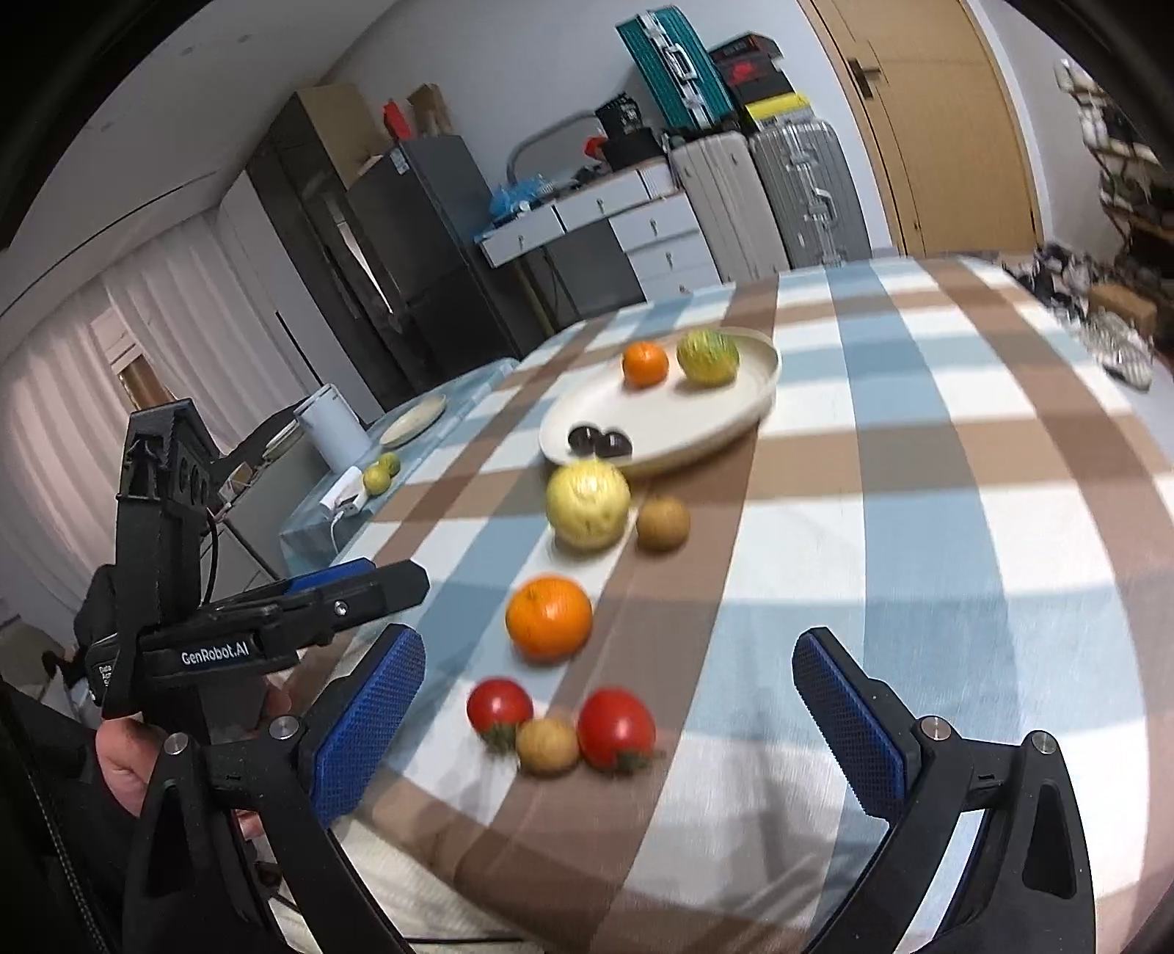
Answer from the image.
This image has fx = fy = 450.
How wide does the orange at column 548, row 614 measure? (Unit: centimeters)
It's about 4.0 cm across.
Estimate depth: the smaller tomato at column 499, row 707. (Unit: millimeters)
Looks like 171 mm.
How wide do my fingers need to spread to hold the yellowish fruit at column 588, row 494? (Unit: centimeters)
Approximately 4.5 cm.
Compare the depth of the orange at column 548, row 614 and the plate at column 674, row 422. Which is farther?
That's the plate.
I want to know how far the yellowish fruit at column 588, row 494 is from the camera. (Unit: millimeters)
Close to 239 mm.
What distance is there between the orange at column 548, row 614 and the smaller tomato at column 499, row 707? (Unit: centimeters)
My estimate is 4.8 cm.
